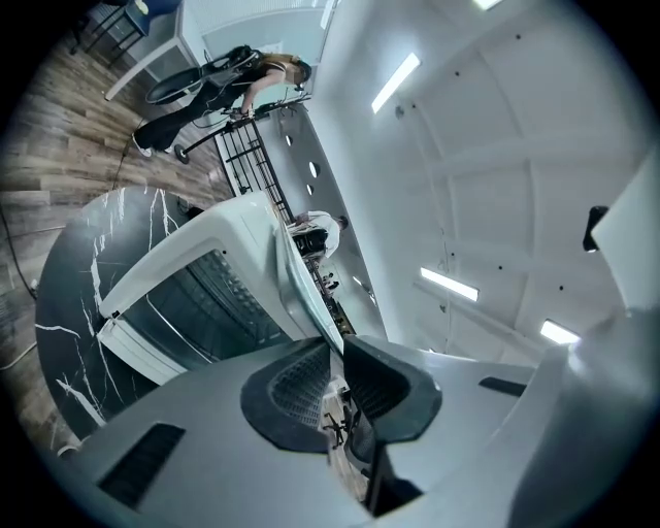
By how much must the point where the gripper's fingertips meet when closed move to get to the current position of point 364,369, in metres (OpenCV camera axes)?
(0.010, 0.009, -0.031)

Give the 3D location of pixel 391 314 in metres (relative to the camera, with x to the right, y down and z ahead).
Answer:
(1.756, 1.596, 4.415)

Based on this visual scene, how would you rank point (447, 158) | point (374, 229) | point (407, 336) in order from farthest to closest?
1. point (407, 336)
2. point (374, 229)
3. point (447, 158)

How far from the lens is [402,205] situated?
340.8cm

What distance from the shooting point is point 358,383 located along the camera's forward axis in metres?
0.084

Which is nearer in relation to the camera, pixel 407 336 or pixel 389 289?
pixel 389 289

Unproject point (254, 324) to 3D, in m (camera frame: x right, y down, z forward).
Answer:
(-0.245, 0.196, 0.433)

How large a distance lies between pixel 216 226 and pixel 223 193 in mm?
3012

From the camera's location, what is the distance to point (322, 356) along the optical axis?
0.301 feet

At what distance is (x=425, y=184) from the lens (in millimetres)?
2672

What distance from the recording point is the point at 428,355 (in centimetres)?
6.7

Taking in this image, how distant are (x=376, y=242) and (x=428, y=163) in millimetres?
2047

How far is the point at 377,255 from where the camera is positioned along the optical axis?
12.313ft

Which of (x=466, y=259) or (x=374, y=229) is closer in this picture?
(x=466, y=259)

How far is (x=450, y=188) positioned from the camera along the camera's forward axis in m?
2.284

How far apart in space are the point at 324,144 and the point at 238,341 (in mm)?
3586

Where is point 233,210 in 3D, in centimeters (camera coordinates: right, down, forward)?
(-7.5, -3.8, 10.3)

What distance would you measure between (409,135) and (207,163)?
3.673 meters

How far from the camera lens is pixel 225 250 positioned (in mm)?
106

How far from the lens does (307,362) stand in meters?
0.079

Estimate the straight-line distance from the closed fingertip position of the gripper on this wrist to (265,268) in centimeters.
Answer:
8.5

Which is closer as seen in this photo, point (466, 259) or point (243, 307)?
point (243, 307)

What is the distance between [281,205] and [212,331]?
333.1 centimetres

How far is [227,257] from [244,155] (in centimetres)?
383.3

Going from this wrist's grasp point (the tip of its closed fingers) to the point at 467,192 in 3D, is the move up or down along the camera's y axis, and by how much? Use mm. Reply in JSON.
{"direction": "up", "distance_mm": 1214}

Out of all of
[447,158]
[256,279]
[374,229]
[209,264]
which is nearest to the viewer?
[256,279]

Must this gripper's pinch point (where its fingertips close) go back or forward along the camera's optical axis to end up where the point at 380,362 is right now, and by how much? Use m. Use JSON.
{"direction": "back", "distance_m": 0.041}
